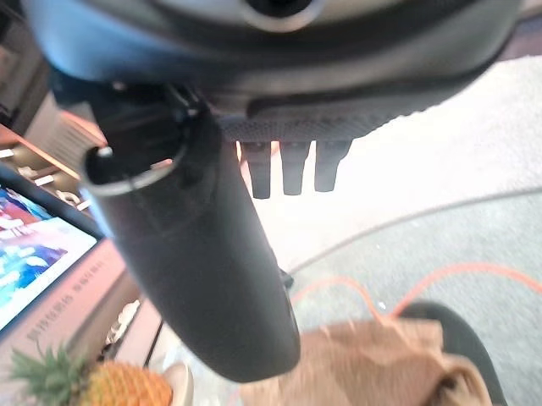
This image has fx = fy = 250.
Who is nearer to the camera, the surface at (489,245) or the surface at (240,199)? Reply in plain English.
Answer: The surface at (240,199) is closest.
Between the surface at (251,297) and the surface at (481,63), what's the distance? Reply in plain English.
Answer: Close to 7.0 cm.
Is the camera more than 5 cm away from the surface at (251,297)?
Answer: Yes.
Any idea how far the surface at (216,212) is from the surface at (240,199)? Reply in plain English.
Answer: My estimate is 0.8 cm.
